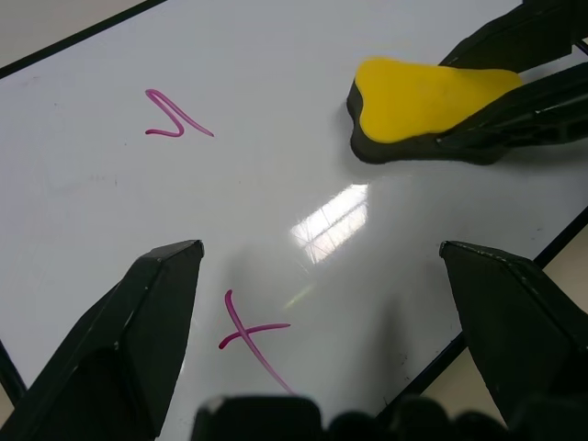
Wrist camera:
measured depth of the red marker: Red marker not visible
cross pixel: [243, 332]
